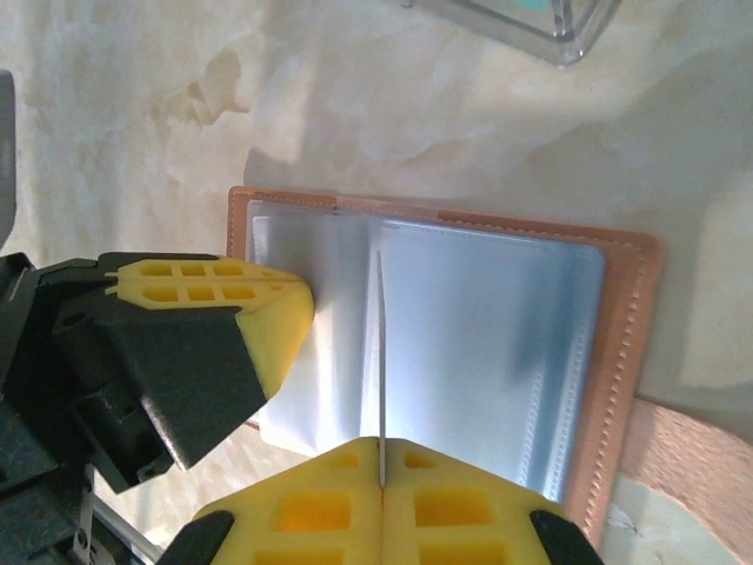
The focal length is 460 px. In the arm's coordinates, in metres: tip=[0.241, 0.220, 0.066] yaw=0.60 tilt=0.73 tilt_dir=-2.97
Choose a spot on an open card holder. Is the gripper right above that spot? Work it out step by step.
Open card holder: at (624, 353)
Going straight down, the gripper lands at: (494, 385)
Error right in the image ≈ 0.032 m
Error up in the image ≈ 0.015 m
Image right, in the arm's axes = (cos(yaw), sin(yaw)) = (cos(0.60), sin(0.60)) = (0.825, 0.565)
Image up, in the arm's axes = (-sin(yaw), cos(yaw)) = (-0.565, 0.825)
Move = error right × image right + error up × image up = 0.032 × (0.825, 0.565) + 0.015 × (-0.565, 0.825) = (0.018, 0.030) m
New position = tip + move = (0.241, 0.220) + (0.018, 0.030) = (0.259, 0.250) m
Length of the move = √(0.018² + 0.030²) = 0.035 m
Lined up (within 0.02 m)? 0.035 ≥ 0.02, so no
